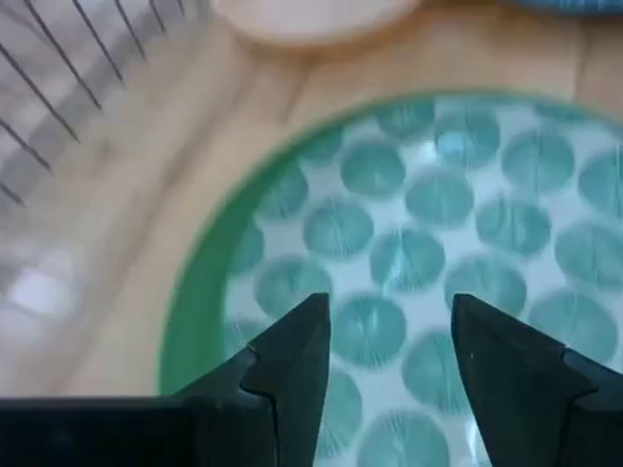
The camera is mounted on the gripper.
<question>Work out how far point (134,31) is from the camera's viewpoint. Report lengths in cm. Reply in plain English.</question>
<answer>Around 37.5 cm.</answer>
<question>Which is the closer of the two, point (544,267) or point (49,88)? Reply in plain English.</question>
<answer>Point (544,267), by the look of it.</answer>
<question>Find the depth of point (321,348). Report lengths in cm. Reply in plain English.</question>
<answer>About 8.8 cm.</answer>
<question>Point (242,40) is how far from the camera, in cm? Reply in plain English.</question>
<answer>I'd estimate 34.7 cm.</answer>
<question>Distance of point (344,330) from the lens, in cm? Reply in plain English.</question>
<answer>That's 18.9 cm.</answer>
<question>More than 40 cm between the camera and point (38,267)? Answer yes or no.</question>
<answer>no</answer>
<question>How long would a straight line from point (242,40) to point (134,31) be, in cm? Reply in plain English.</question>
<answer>My estimate is 10.0 cm.</answer>
